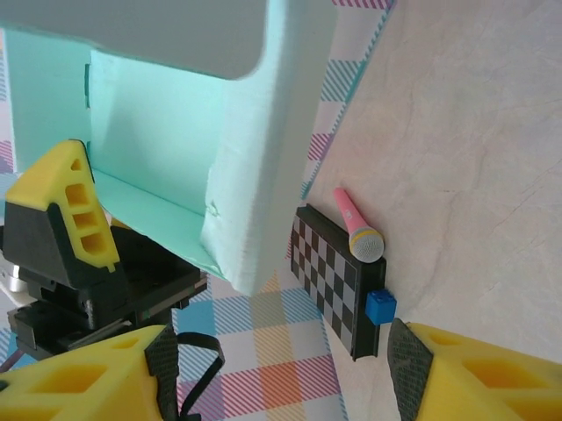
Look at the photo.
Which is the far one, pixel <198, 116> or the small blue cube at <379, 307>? the small blue cube at <379, 307>
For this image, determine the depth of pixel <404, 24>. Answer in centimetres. 44.6 centimetres
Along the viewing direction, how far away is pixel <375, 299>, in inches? 20.3 inches
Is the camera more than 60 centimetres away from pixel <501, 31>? no
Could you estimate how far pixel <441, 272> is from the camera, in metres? 0.416 metres
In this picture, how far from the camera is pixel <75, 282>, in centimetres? 14.7 centimetres
